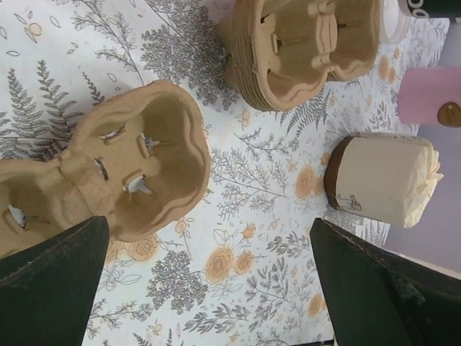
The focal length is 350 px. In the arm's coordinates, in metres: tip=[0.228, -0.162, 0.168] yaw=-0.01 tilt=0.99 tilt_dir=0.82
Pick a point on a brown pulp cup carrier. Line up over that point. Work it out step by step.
Brown pulp cup carrier: pixel (134, 165)
Going straight down, the gripper lands at: (92, 187)
Gap right in the image ≈ 0.056 m
Gap up in the image ≈ 0.004 m
Image right, in the arm's axes = (cos(yaw), sin(yaw)) = (cos(-0.01), sin(-0.01)) = (1.000, -0.010)
Image up, in the arm's axes = (-sin(yaw), cos(yaw)) = (0.010, 1.000)
Move = gap right · image right + gap up · image up = 0.056 · (1.000, -0.010) + 0.004 · (0.010, 1.000) = (0.056, 0.003) m
Target = tip + move = (0.228, -0.162) + (0.056, 0.003) = (0.284, -0.159) m
Distance to move = √(0.056² + 0.003²) = 0.056 m
Lined up before moving (within 0.02 m)? 0.056 ≥ 0.02, so no
